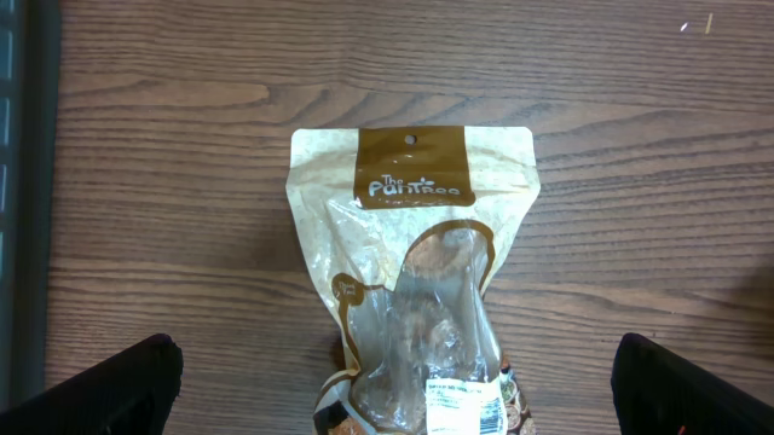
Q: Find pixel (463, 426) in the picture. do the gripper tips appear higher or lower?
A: higher
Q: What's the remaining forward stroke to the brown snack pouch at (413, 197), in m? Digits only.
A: 0.138
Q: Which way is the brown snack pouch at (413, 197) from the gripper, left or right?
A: right
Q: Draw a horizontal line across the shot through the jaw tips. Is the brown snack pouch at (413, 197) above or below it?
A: above
